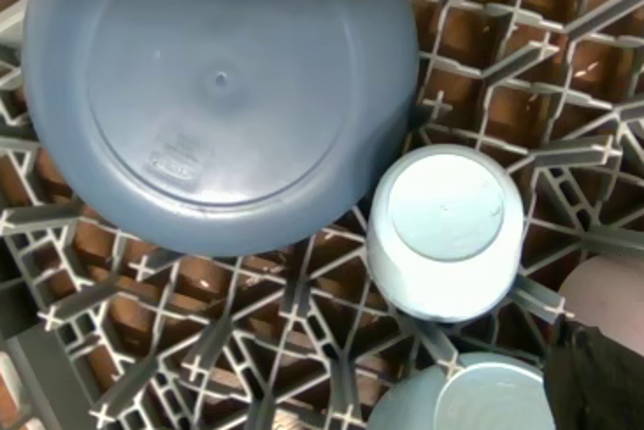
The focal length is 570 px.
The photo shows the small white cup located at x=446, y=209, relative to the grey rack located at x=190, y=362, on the right.
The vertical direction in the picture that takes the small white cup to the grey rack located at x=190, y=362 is down.
